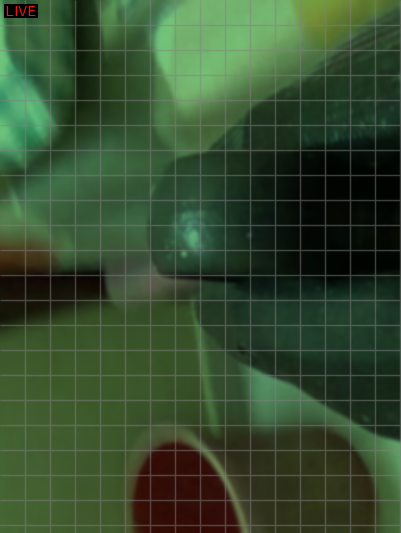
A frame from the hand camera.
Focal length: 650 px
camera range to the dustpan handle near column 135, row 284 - 822 millimeters
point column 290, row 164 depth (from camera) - 66 millimeters
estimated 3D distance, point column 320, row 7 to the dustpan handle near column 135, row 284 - 531 millimeters
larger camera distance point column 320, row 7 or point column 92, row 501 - point column 92, row 501
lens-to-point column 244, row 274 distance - 67 millimeters
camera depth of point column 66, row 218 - 591 millimeters
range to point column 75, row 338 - 973 millimeters
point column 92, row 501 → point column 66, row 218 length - 524 millimeters
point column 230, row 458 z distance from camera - 838 millimeters
